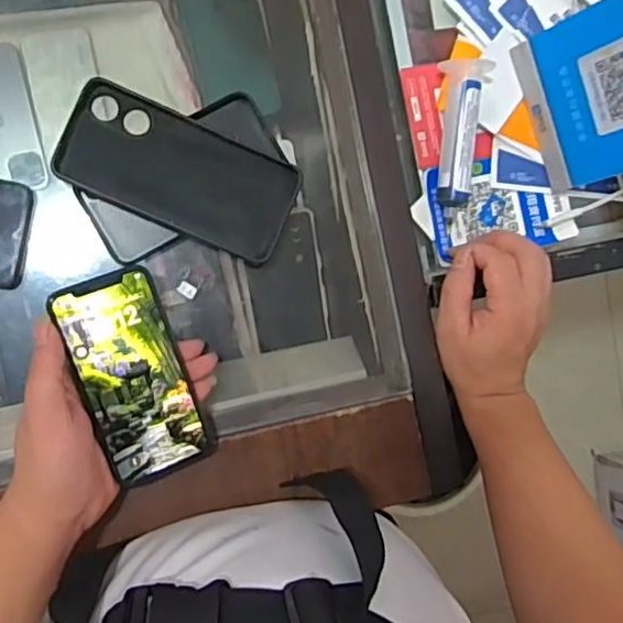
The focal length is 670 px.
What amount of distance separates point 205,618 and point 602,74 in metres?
0.45

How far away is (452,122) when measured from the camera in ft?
1.68

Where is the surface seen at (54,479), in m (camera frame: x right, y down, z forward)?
(-0.153, 0.100, 0.397)

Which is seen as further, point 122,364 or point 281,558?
point 122,364

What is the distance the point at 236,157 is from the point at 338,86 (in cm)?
10.5

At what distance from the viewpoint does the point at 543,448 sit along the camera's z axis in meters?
0.49

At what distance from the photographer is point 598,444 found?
1.53 metres

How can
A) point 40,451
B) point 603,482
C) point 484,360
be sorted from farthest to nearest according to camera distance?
point 603,482, point 484,360, point 40,451

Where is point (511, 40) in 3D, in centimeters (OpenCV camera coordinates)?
(15.9, -21.6, 53.1)

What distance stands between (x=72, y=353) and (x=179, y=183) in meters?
0.14

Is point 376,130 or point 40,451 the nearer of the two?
point 40,451

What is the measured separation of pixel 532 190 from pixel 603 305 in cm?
110.0

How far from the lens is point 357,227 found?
528 mm

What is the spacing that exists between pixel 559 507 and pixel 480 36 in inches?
14.29

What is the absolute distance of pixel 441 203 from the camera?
522 mm

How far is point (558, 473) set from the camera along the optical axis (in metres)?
0.48

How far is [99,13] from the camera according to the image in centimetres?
73.7

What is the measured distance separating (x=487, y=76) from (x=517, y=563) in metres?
0.36

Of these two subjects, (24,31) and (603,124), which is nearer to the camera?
(603,124)

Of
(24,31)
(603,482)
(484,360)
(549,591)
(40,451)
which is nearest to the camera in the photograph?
(40,451)

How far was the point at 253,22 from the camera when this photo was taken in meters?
0.69

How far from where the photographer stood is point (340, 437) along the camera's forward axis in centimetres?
50.7

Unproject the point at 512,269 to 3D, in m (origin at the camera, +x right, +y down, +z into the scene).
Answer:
(0.147, -0.031, 0.489)
